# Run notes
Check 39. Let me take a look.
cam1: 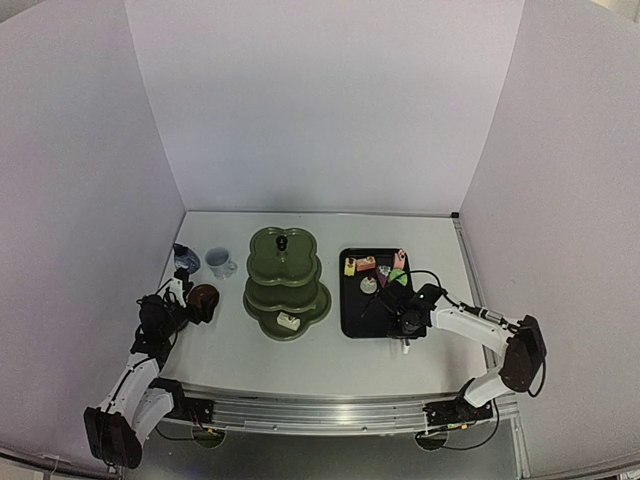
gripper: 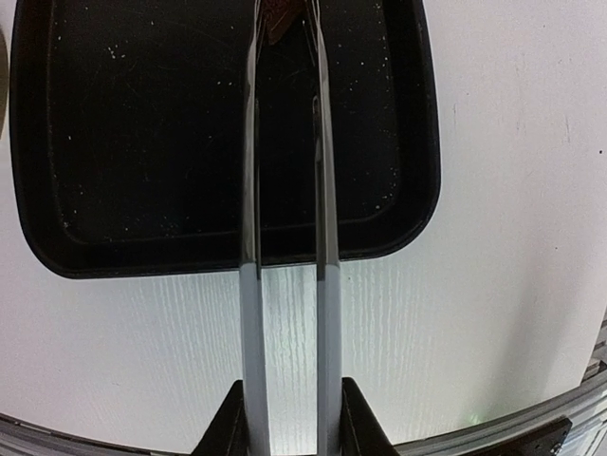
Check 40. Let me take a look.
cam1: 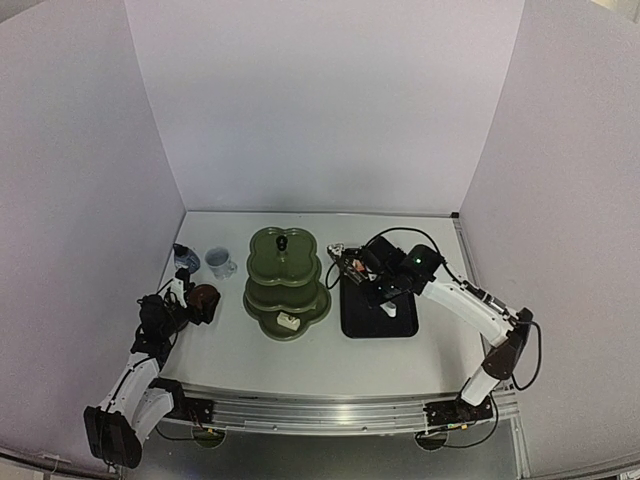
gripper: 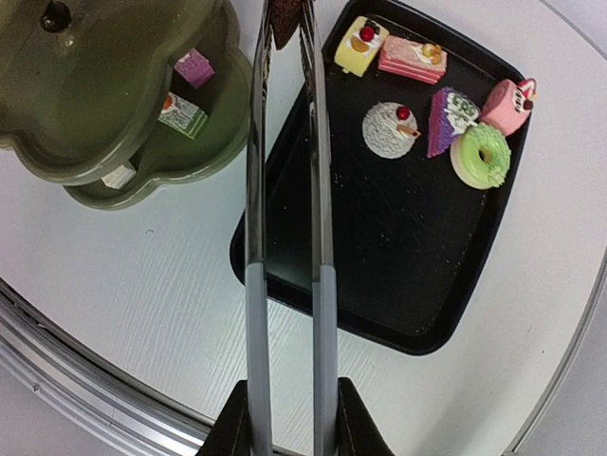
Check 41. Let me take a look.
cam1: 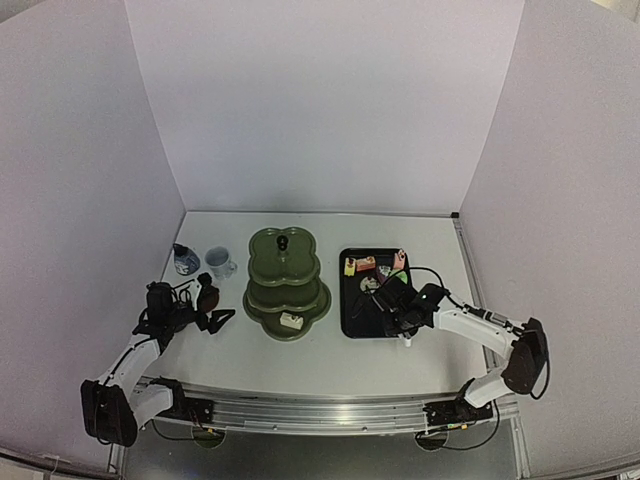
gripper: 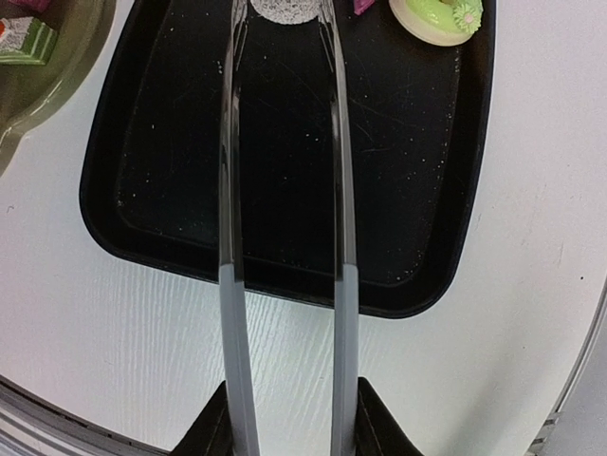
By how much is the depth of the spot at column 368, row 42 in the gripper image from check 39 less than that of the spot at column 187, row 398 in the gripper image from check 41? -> 5.6 centimetres
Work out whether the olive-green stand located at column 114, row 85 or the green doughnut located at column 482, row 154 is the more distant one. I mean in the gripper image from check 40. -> the green doughnut
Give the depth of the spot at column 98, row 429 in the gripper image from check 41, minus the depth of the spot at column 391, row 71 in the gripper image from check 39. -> 5.4 centimetres
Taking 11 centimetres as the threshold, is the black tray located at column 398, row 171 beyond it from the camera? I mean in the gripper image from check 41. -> yep
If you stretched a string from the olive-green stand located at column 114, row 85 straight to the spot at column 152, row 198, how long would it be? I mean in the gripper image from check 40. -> 15.1 centimetres
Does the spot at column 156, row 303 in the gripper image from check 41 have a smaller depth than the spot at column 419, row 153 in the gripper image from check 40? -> yep
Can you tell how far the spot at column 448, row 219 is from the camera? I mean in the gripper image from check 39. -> 18.2 centimetres
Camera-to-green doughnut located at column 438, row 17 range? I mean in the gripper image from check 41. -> 16.5 centimetres
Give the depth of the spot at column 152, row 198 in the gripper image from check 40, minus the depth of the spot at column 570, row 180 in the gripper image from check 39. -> 13.9 centimetres
